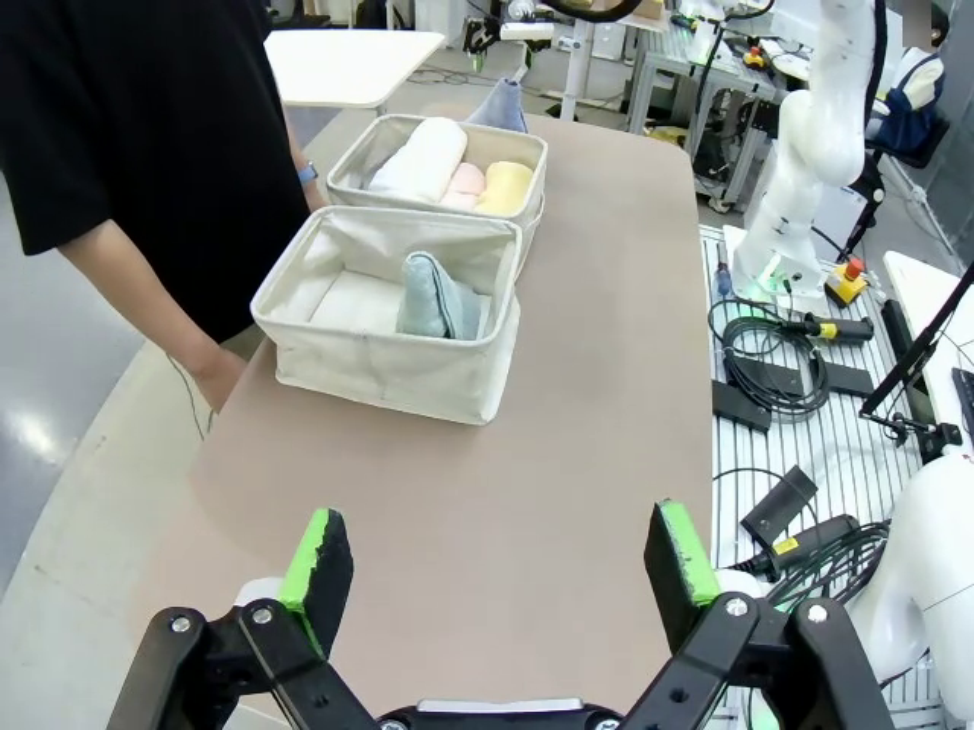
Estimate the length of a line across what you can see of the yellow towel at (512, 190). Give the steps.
Real size: about 6.5 cm
Endpoints: (485, 184), (527, 194)
Size in pixels = sqrt((527 - 485)^2 + (194 - 184)^2) = 43 px
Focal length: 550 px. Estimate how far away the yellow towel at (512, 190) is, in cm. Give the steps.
Distance = focal length * real size / size in pixels = 550 * 6.5 / 43 = 83.1 cm
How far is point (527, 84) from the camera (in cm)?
344.3
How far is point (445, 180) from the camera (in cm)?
77.1
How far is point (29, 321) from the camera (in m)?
1.854
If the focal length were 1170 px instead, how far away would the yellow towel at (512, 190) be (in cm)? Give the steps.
Distance = focal length * real size / size in pixels = 1170 * 6.5 / 43 = 176.9 cm
